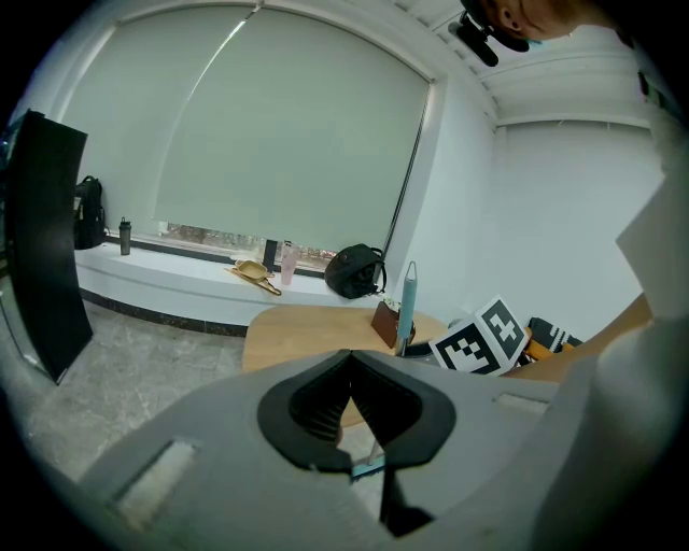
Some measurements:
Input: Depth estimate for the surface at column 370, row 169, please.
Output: 42.4in.
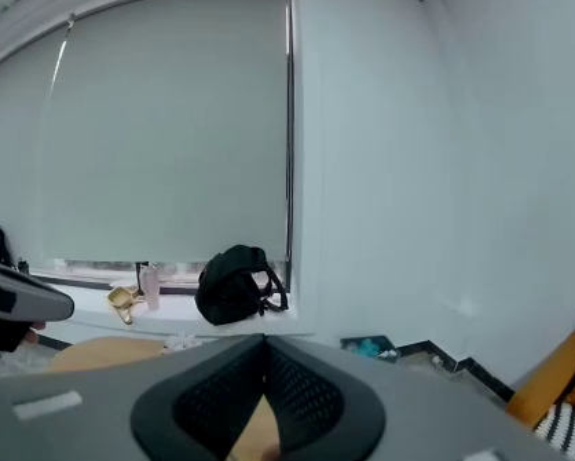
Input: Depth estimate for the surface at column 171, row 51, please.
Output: 36.4in.
